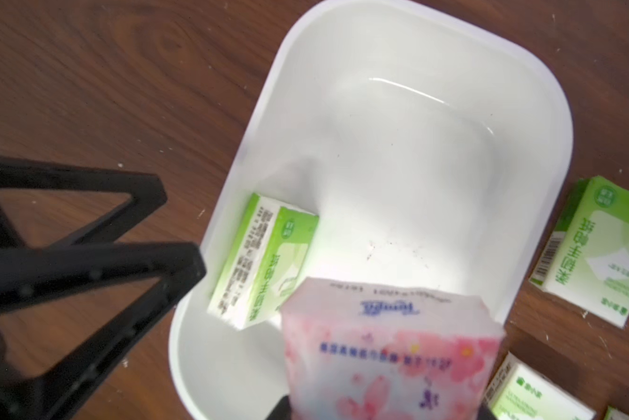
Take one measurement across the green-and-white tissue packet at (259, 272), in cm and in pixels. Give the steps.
Actual size ≈ 7.6 cm
Opposite edges: (237, 328), (287, 206)
Size in the image = √((287 − 237)² + (328 − 206)²) = 132 px
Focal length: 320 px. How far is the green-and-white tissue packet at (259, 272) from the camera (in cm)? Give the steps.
Depth = focal length × actual size ÷ size in the image = 320 × 7.6 ÷ 132 = 18.4 cm
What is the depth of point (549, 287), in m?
0.20
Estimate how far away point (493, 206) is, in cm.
22.1
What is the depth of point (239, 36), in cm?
25.0
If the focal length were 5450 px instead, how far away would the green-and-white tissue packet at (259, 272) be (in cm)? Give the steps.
Depth = focal length × actual size ÷ size in the image = 5450 × 7.6 ÷ 132 = 313.8 cm
